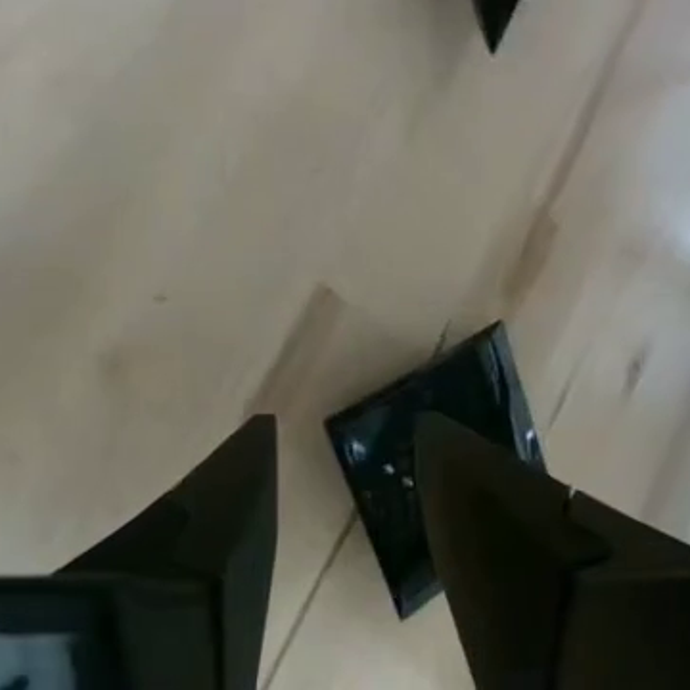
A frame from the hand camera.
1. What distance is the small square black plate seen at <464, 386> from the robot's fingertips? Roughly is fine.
roughly 3 inches
